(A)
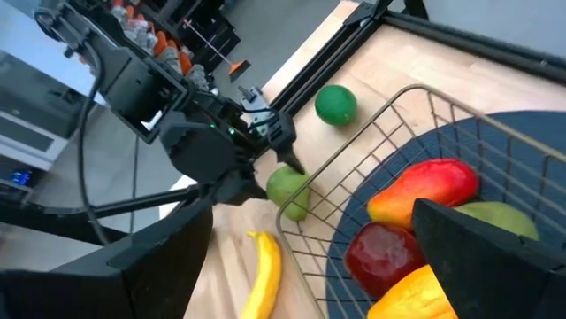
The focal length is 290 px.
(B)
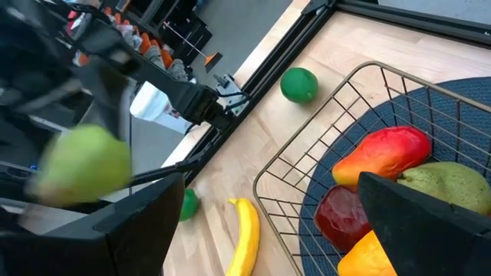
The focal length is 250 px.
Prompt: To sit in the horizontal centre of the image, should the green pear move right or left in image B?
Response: left

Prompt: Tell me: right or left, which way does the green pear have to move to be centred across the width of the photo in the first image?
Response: left

